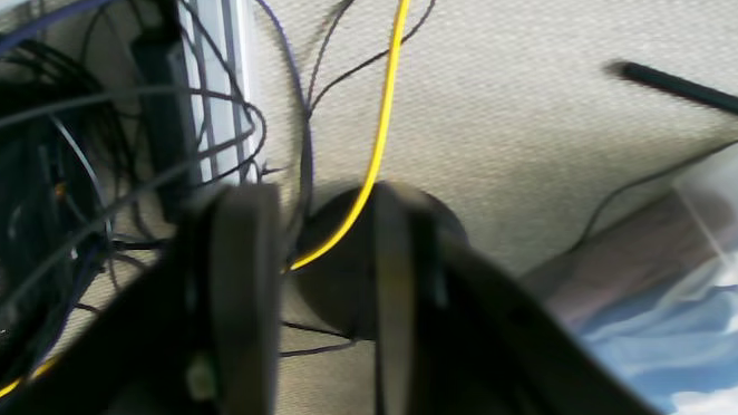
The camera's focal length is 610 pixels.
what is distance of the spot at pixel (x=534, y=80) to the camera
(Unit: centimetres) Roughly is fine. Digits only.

65

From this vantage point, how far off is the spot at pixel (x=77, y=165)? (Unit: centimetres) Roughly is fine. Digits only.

63

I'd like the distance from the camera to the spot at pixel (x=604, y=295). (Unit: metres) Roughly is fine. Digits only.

0.72

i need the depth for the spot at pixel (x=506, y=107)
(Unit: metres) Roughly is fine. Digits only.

0.67

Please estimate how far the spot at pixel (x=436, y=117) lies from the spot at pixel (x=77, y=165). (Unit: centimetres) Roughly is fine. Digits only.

38

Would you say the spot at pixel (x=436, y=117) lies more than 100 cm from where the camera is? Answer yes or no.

No

